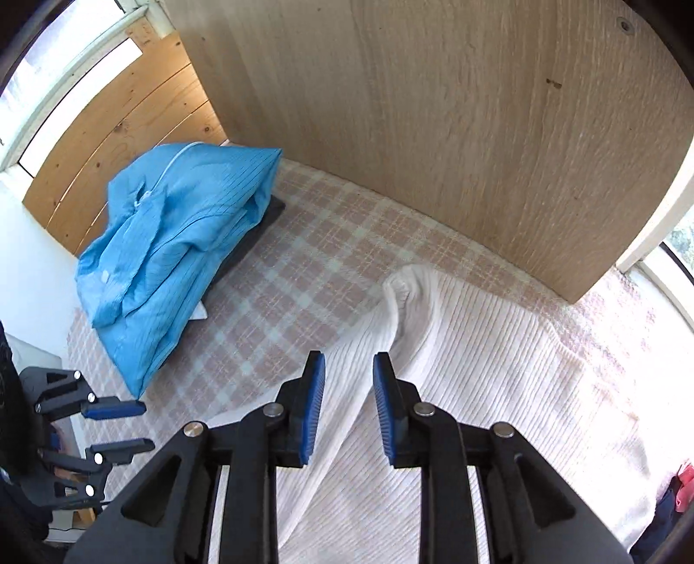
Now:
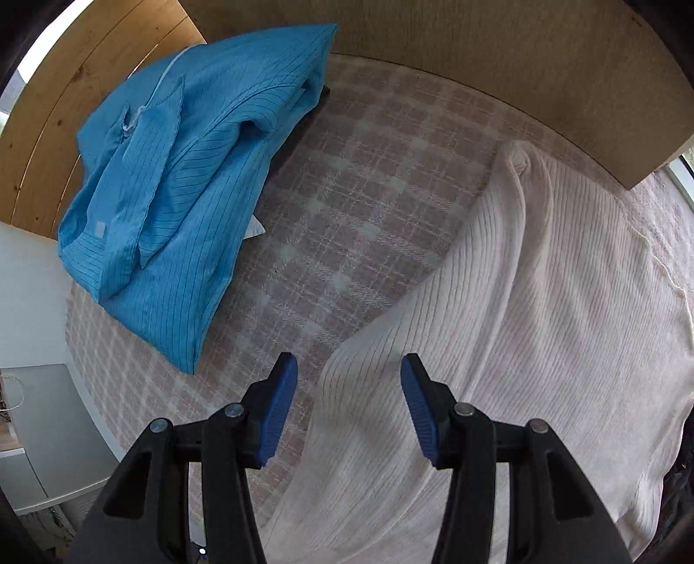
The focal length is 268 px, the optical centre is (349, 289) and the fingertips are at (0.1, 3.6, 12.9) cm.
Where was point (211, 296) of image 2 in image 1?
[160, 353]
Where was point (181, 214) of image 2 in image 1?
[150, 291]
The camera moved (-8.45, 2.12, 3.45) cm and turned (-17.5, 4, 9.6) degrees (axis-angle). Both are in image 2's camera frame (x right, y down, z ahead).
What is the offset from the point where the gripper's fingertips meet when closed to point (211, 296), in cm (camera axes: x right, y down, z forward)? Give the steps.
Same point in image 1: (160, 353)
Lens distortion: too large to triangulate
Depth by eye ≈ 15.2 cm
Right of the camera ≈ -8.6 cm
Down from the camera ≈ 0.4 cm
Offset = (right, down, depth) − fingertips = (-8.6, 0.4, 15.2) − (0.1, 3.6, 12.9) = (-8.7, -3.2, 2.3) cm
Between the fingers? no
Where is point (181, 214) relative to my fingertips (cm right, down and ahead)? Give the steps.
Same point in image 1: (150, 291)
Lens distortion: too large to triangulate
Depth by eye ≈ 13.4 cm
Right of the camera ≈ -10.1 cm
Down from the camera ≈ -4.5 cm
Offset = (right, down, depth) − fingertips = (-10.1, -4.5, 13.4) − (0.1, 3.6, 12.9) = (-10.2, -8.1, 0.5) cm
Between the fingers? no
